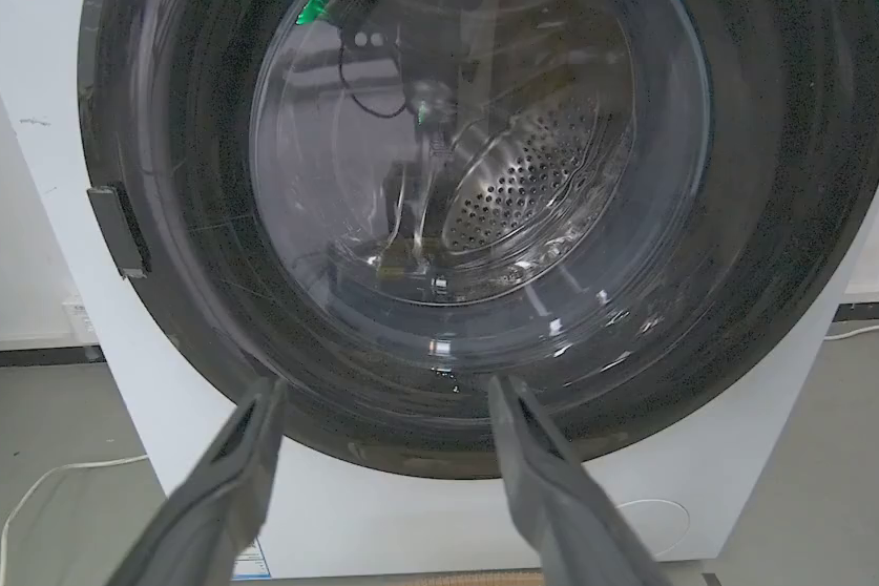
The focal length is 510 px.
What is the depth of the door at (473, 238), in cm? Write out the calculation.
True size ≈ 48.2 cm
Opposite edges: (105, 238), (853, 238)
Size in the image = 853 - 105 = 748 px
Depth = focal length · true size / size in the image = 510 · 48.2 / 748 = 32.9 cm
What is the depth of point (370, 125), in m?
0.359
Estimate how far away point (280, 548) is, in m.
0.568
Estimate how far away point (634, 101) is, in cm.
35.5
